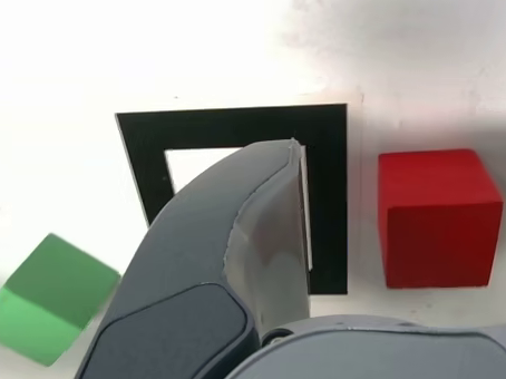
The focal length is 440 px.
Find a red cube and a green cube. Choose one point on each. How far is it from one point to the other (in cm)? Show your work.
Red cube: pixel (439, 197), depth: about 15.2 cm
Green cube: pixel (60, 287), depth: about 20.4 cm
Difference across the image: about 16.7 cm
Depth difference = 20.4 - 15.2 = 5.2 cm
Distance = sqrt(difference across the image^2 + depth difference^2) = sqrt(16.7^2 + 5.2^2) = 17.5 cm
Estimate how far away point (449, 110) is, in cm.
17.3
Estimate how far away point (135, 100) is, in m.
0.18
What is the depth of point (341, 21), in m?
0.16
